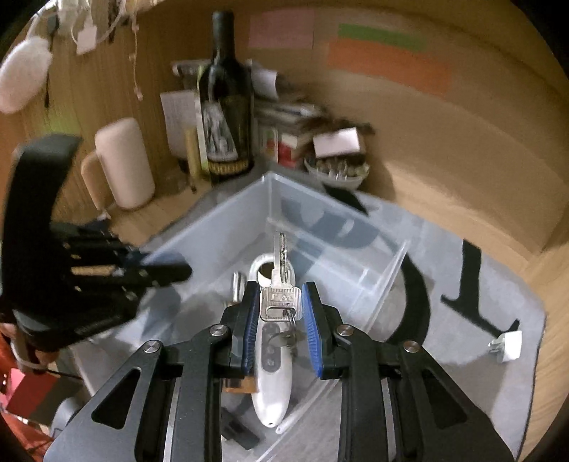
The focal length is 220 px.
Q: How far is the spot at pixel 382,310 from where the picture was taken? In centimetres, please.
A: 20.5 cm.
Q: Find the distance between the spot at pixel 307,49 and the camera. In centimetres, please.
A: 28.4 cm.
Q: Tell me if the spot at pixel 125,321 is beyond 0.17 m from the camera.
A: No.
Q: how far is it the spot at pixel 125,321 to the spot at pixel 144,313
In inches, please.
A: 4.2 in.
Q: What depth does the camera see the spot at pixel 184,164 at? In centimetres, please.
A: 43.1 cm.
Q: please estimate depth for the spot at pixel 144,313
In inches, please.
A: 7.6 in.
